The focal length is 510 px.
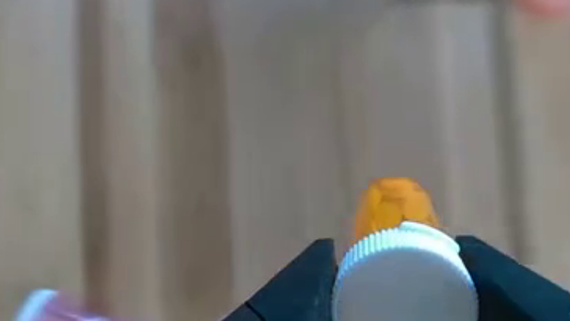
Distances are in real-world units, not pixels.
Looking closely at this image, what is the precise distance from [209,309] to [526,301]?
0.26m

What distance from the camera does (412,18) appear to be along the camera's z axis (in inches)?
12.36

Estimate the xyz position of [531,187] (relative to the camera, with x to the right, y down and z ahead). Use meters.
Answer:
(0.084, 0.009, 0.163)

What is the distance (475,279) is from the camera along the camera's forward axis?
0.276 ft

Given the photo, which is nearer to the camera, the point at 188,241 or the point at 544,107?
the point at 544,107

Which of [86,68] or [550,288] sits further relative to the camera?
[86,68]

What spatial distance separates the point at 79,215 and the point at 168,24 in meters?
0.12

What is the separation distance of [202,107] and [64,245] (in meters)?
0.11

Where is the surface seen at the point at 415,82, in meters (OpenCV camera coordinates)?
(0.082, -0.049, 0.311)

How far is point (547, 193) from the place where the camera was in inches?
6.37

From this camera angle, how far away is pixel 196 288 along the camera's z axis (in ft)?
1.01

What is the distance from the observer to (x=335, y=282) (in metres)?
0.09

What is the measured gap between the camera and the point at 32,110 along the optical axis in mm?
318

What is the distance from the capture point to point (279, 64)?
0.32 metres

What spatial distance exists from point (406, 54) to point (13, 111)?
0.774 feet

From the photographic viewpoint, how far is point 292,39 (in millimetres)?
316

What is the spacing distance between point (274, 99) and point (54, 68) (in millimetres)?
130

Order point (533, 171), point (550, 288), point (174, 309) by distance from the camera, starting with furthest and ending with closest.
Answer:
point (174, 309)
point (533, 171)
point (550, 288)

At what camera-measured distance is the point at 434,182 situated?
30.7cm

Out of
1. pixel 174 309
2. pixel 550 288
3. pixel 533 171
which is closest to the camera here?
pixel 550 288

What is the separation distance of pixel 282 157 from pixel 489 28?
0.504 ft

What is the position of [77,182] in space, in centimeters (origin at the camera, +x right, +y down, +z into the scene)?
(-11.9, 1.3, 31.4)

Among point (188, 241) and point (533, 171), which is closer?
point (533, 171)
